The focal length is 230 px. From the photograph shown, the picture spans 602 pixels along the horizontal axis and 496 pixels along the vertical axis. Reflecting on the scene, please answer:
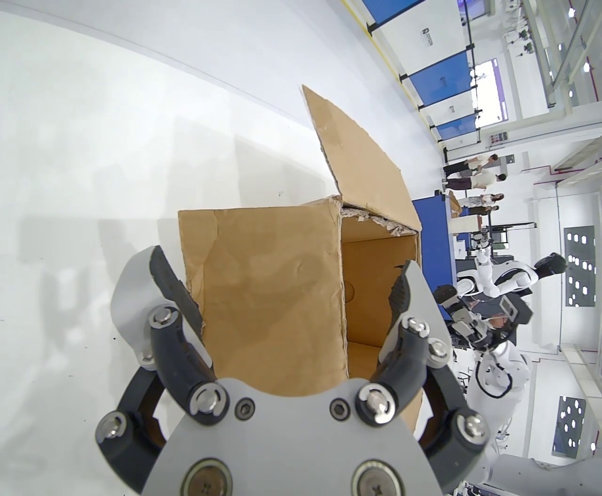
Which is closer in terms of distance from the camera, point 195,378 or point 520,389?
point 195,378

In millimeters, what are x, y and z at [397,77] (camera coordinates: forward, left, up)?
(3564, -1734, 2937)

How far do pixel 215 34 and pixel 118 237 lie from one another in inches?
56.16

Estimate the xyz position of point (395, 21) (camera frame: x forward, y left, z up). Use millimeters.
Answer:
(2638, -1305, 2972)

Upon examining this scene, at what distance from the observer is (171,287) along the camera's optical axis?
0.306 ft

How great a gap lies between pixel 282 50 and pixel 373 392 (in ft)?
6.525

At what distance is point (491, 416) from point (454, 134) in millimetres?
6971

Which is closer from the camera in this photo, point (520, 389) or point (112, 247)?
point (112, 247)

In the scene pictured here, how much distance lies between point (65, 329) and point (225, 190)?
206 millimetres

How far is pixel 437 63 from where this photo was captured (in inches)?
131.00

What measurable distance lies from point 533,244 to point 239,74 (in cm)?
720.9

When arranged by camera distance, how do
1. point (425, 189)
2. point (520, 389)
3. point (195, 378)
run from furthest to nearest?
point (425, 189), point (520, 389), point (195, 378)

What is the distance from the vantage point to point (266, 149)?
1.135 ft

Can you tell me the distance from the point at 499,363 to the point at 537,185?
25.517ft

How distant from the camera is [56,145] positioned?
16.2 centimetres

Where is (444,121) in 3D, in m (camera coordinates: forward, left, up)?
(4.988, -3.497, 3.067)

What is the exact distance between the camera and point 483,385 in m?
0.522

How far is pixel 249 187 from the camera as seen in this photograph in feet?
1.036

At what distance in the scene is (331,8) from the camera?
6.698 ft

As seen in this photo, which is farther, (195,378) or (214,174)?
(214,174)

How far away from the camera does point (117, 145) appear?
0.643 feet

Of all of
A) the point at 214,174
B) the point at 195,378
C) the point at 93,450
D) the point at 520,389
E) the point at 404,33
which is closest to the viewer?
the point at 195,378

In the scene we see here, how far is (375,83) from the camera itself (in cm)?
273.7
